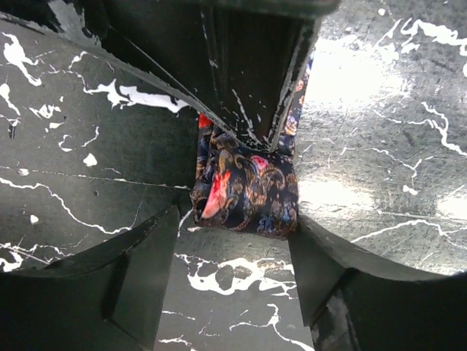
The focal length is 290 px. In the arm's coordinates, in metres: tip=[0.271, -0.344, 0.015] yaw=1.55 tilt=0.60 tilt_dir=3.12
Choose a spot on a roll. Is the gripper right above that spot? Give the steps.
Roll: at (244, 186)
Spot straight below the gripper: (230, 212)
Gap right in the picture: about 0.005 m
Gap up in the picture: about 0.025 m
Picture right, in the arm's axes = (cos(yaw), sin(yaw)) = (cos(1.55), sin(1.55)) = (0.021, 1.000)
Picture up, in the arm's axes = (-sin(yaw), cos(yaw)) = (-1.000, 0.021)
Move = gap right * picture right + gap up * picture up = 0.005 * (0.021, 1.000) + 0.025 * (-1.000, 0.021) = (-0.025, 0.006) m
New position = tip + move = (0.271, -0.344) + (-0.025, 0.006) = (0.246, -0.338) m
Distance to move = sqrt((-0.025)^2 + 0.006^2) = 0.026 m
Lined up (within 0.02 m)? 0.026 >= 0.02, so no
